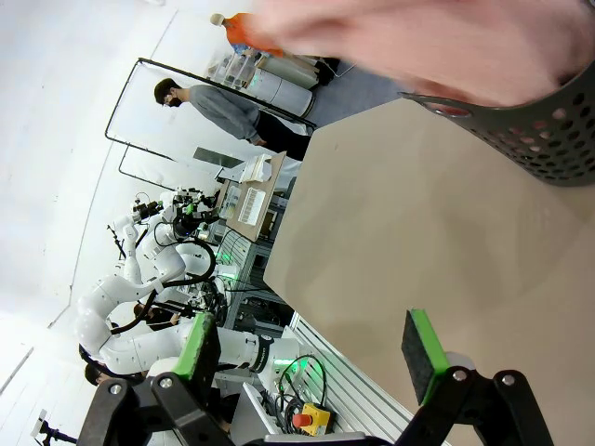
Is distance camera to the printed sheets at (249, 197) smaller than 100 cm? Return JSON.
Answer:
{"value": false}
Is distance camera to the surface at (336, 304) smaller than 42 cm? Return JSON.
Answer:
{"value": false}
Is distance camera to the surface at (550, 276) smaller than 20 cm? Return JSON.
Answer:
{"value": false}
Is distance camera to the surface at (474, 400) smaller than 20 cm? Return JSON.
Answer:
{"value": true}
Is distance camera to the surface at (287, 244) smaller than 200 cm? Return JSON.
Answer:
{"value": true}
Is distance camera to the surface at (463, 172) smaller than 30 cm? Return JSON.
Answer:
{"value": false}
